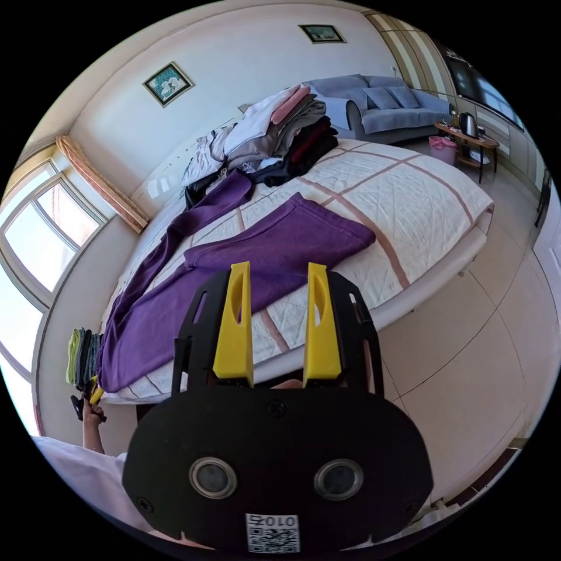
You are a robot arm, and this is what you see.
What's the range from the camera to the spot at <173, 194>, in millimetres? 1532 millimetres
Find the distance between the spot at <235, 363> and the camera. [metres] 0.063 metres
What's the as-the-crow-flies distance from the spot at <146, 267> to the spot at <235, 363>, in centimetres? 60.0 centimetres
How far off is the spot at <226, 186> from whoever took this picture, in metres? 0.438 metres
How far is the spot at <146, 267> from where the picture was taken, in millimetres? 451 millimetres
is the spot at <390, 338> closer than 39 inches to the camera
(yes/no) yes
